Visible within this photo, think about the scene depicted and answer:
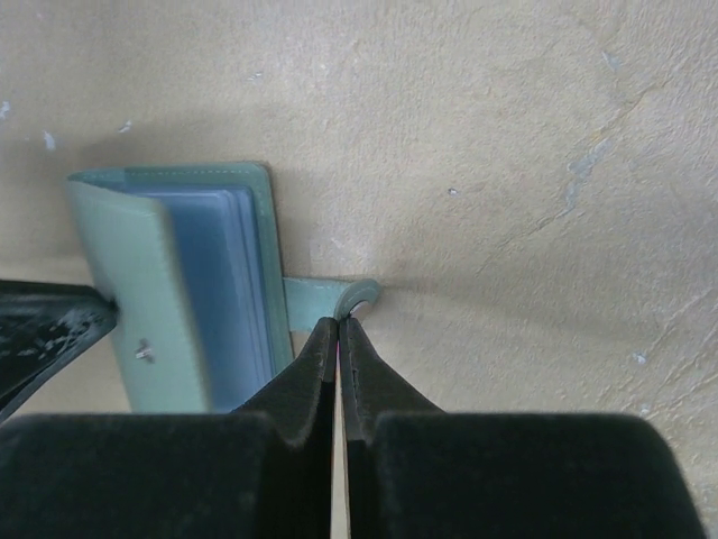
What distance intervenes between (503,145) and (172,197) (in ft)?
0.34

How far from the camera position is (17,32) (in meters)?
0.17

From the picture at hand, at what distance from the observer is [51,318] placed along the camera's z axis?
5.73 inches

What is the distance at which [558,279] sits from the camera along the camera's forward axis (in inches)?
6.02

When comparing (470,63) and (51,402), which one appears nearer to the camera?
(470,63)

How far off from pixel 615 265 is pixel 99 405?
0.23 metres

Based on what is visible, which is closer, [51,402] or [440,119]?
[440,119]

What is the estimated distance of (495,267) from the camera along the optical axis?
0.514 feet

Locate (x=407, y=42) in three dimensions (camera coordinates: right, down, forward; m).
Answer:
(0.014, -0.064, 0.138)

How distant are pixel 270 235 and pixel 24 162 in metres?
0.11

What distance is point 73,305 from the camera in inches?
5.91

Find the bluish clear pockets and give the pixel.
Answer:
[211, 282]

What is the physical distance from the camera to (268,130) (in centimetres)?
15.8

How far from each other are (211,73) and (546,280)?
0.411ft

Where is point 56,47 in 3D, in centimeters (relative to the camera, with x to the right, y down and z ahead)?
(-10.6, -7.7, 16.6)

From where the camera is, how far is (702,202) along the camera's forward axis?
0.442 ft

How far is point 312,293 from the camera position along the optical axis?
0.566 feet

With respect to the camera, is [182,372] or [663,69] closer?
[663,69]
